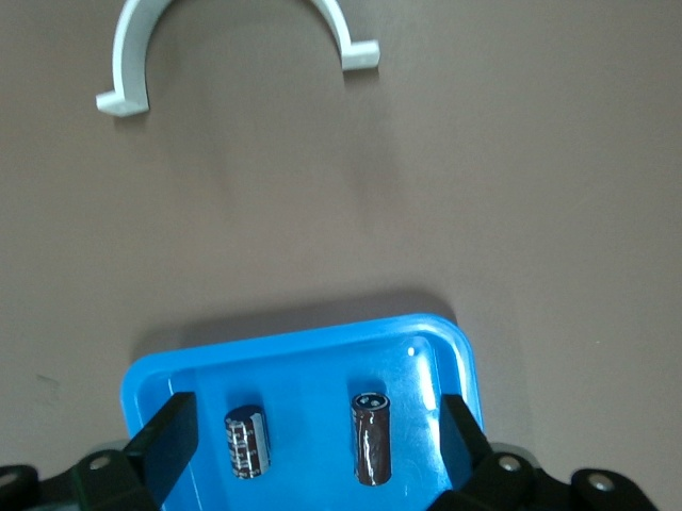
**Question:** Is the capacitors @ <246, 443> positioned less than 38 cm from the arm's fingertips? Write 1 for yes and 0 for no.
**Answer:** 1

